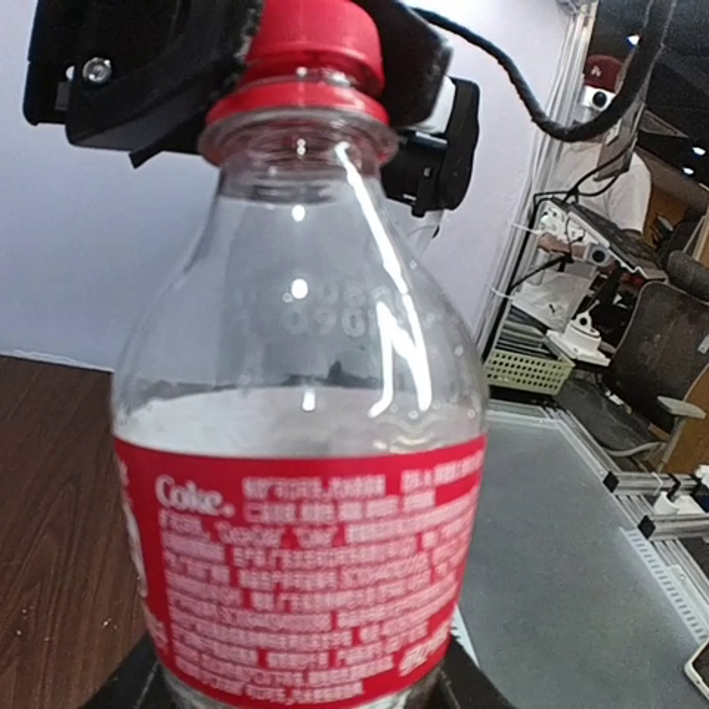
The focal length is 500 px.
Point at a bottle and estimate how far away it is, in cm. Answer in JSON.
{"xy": [302, 390], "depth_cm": 5.3}
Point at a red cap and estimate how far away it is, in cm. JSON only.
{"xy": [305, 33], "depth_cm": 6.4}
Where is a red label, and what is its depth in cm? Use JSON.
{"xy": [302, 579], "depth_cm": 5.1}
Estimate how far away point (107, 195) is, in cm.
65.0
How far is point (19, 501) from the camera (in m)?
0.45
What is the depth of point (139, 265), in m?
0.70
